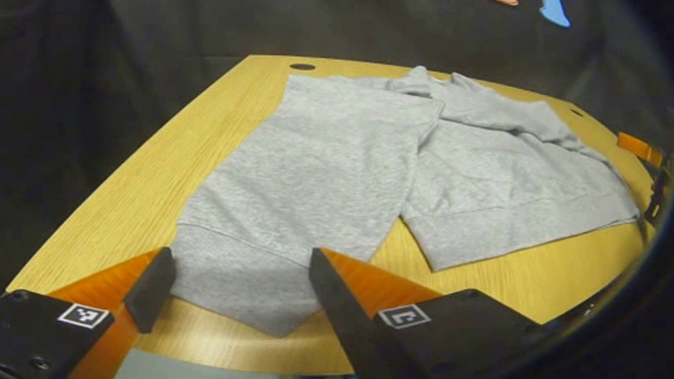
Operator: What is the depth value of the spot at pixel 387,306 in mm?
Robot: Depth: 94 mm.
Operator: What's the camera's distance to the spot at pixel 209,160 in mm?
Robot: The spot at pixel 209,160 sits about 223 mm away.
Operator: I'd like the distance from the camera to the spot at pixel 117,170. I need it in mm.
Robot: The spot at pixel 117,170 sits about 187 mm away.
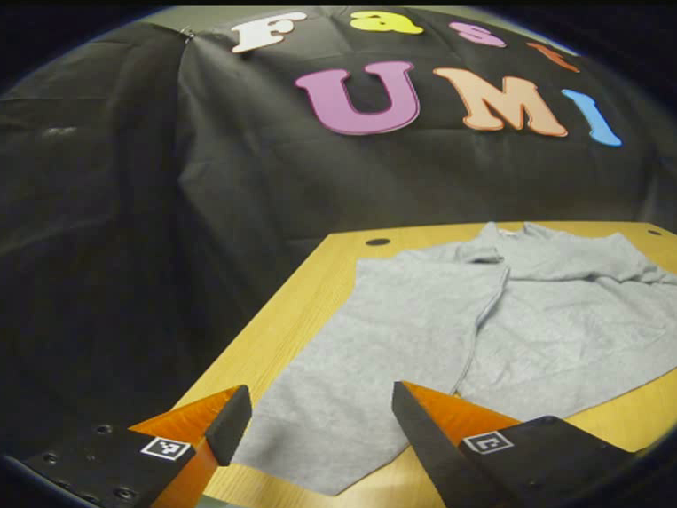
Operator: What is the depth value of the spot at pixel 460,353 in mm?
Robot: Depth: 188 mm.
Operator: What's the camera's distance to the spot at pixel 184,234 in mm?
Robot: The spot at pixel 184,234 sits about 646 mm away.
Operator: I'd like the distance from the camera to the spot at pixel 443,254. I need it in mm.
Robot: The spot at pixel 443,254 sits about 389 mm away.
